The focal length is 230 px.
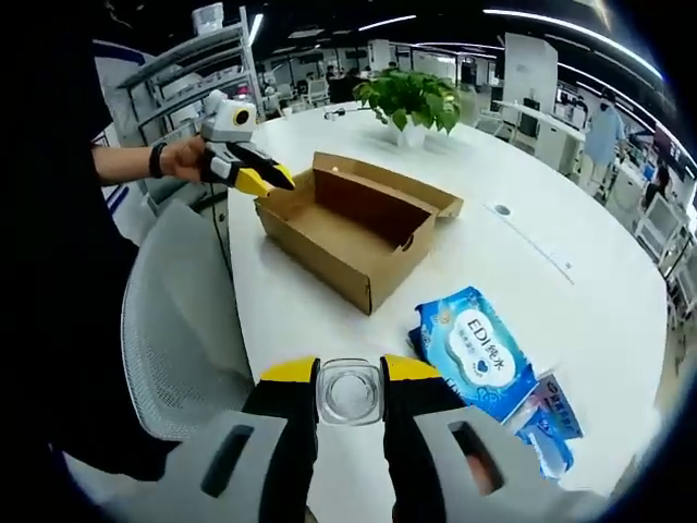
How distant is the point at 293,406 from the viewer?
66 millimetres

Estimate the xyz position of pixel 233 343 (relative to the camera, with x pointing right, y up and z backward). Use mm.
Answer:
(-188, -139, -319)

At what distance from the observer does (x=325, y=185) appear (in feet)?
1.557

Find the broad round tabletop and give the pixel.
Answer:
(566, 327)

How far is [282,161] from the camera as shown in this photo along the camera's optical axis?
0.763 metres

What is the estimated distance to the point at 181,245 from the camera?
339 mm

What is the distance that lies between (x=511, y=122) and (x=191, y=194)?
5.004m

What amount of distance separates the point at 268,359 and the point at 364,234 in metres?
0.276

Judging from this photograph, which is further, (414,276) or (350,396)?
(414,276)

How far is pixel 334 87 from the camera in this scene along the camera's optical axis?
2.597 meters

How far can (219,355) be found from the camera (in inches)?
10.86

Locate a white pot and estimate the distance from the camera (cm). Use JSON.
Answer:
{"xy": [411, 136], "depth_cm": 70.8}

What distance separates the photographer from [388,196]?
37.5cm

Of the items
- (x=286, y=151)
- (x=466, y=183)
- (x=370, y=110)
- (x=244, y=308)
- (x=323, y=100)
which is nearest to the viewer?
(x=244, y=308)

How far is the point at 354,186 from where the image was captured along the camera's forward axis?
41.8 cm

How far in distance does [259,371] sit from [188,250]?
0.853 feet

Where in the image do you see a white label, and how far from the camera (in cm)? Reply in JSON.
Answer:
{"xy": [476, 351], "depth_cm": 22.1}

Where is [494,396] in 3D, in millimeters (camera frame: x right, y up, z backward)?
(160, -152, -181)

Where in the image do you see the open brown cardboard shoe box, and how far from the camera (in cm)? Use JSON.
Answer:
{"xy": [354, 223], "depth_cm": 45.8}

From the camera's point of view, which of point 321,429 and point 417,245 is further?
point 417,245

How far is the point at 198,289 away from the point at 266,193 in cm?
22.4

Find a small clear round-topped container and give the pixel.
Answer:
(350, 394)

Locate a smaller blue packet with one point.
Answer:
(549,425)
